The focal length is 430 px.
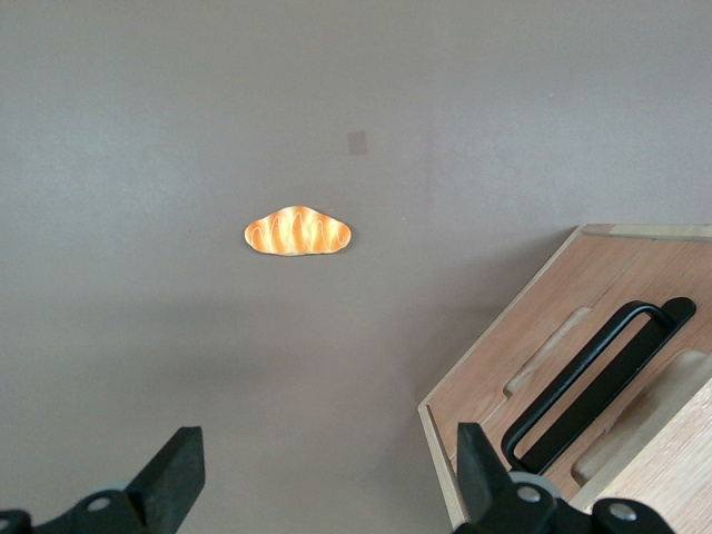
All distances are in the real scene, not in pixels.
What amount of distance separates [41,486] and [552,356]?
27.93 inches

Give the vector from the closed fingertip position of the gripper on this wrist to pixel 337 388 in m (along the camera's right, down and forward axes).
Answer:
(-0.018, 0.108, 0.435)

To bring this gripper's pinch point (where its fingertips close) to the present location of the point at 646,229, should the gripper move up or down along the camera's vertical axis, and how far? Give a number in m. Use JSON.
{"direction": "up", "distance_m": 0.096}

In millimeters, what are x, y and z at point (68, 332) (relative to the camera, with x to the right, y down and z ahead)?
(-399, 81, 588)

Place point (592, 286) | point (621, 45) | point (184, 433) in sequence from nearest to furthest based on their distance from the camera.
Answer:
1. point (184, 433)
2. point (592, 286)
3. point (621, 45)

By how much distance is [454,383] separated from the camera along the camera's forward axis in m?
0.554

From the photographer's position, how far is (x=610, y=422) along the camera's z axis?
1.012 ft

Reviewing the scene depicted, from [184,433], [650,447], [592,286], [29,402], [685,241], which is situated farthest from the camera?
[29,402]

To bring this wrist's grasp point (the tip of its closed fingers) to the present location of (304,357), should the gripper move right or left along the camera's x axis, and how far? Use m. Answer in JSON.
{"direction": "left", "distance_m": 0.063}

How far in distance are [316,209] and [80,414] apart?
44.0 centimetres

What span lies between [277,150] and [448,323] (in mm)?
322

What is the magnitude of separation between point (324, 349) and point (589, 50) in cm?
51.7

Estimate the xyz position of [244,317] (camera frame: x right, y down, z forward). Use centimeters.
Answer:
(-15.6, 6.0, 58.6)

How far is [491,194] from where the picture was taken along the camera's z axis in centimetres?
56.4

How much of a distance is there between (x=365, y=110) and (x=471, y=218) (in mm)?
196

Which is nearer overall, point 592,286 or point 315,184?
point 592,286

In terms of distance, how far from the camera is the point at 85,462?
2.008 ft

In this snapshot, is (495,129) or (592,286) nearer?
(592,286)

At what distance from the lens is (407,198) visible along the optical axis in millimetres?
566

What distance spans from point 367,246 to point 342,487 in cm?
34.8

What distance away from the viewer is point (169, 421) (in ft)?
1.984

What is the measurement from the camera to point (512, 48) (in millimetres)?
543

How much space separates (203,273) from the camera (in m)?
0.578

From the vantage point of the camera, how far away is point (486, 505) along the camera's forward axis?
0.366 feet

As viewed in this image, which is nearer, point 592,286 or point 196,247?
point 592,286

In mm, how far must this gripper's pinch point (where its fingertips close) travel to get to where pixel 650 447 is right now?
226

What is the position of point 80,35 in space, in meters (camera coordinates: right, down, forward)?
(-0.351, -0.300, 0.541)
